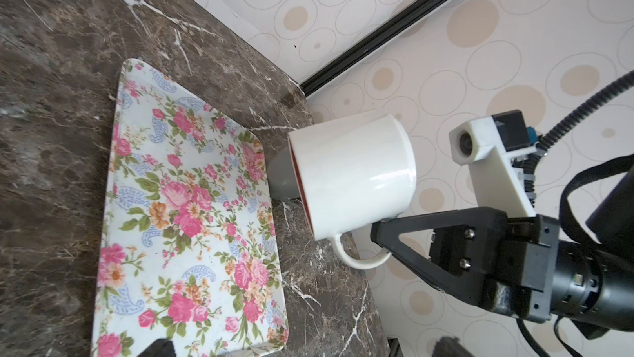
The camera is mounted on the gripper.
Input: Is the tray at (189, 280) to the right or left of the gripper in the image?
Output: left
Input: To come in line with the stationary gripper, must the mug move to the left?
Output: yep
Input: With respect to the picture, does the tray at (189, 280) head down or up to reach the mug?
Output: up
